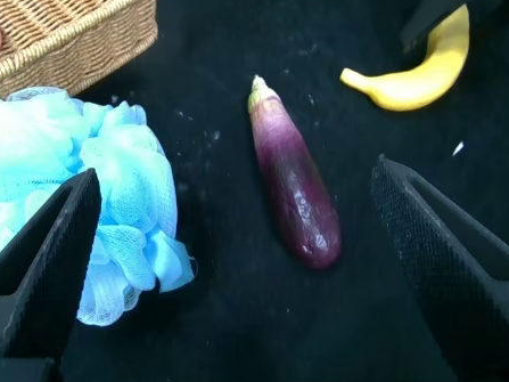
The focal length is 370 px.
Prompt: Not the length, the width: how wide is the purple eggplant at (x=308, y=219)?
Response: Somewhere near 3.9 centimeters.

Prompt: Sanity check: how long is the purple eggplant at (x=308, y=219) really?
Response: It's about 15.3 centimeters long.

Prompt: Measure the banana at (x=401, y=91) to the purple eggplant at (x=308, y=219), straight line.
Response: Approximately 16.8 centimeters.

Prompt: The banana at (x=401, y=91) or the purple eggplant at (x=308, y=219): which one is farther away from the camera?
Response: Probably the banana.

